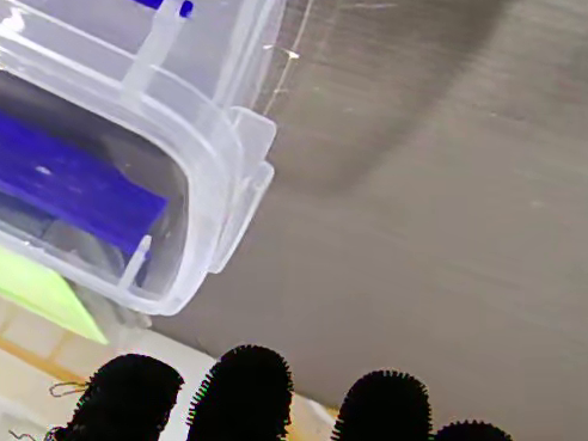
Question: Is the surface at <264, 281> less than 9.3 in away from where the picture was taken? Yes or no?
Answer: no

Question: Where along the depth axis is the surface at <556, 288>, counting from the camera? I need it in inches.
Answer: Around 10.0 in.

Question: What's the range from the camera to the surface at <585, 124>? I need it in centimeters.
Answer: I'd estimate 18.5 cm.

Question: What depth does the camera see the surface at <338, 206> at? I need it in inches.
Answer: Approximately 10.2 in.

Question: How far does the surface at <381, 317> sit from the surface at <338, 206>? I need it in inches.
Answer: I'd say 3.6 in.

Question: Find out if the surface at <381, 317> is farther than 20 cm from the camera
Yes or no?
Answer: yes

